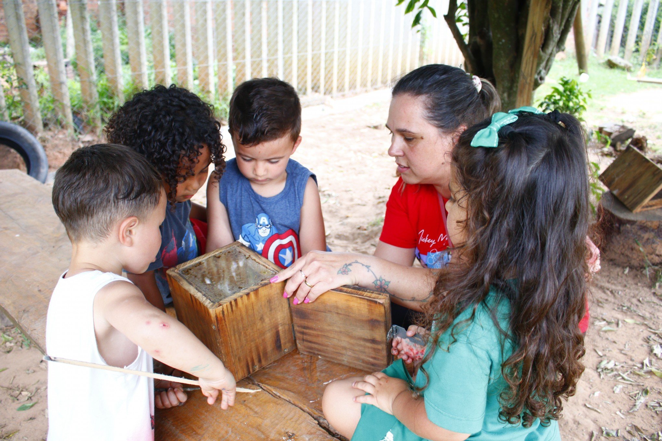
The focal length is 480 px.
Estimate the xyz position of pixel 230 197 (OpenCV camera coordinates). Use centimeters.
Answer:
(-47, -11, 227)

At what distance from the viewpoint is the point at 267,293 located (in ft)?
4.79

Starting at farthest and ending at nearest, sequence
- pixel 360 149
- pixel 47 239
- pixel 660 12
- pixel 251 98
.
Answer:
pixel 660 12 > pixel 360 149 > pixel 47 239 > pixel 251 98

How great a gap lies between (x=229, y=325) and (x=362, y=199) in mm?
3797

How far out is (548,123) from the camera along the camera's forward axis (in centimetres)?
110

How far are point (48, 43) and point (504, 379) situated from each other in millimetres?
5999

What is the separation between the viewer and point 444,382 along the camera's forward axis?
3.61 ft

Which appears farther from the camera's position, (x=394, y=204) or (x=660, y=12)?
(x=660, y=12)

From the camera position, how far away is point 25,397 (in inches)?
99.3

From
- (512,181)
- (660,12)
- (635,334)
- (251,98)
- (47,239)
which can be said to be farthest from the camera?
(660,12)

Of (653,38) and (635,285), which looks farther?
(653,38)

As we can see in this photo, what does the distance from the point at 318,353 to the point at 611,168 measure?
3.09 meters

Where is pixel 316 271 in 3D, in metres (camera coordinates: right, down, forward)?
(-0.05, 0.16, 1.50)

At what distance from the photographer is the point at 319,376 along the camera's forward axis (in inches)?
61.1

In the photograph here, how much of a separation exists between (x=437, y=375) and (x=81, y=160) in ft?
3.55

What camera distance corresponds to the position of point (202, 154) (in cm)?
181

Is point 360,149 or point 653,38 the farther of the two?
point 653,38

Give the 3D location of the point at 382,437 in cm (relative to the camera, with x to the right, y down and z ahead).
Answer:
(14, 59, 131)

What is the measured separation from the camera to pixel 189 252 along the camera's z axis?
7.22 feet

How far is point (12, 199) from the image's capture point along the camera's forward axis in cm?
299

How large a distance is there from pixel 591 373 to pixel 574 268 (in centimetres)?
199

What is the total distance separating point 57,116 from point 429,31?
7436 millimetres

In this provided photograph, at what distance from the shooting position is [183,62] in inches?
263
